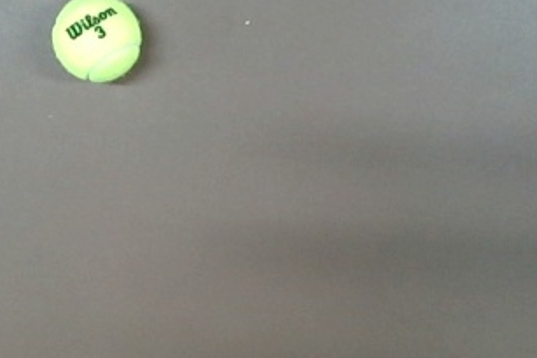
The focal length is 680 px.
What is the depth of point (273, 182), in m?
0.593
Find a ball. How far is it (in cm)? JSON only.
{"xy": [95, 34], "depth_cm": 50.6}
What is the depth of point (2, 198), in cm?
58.9
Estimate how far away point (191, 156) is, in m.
0.587
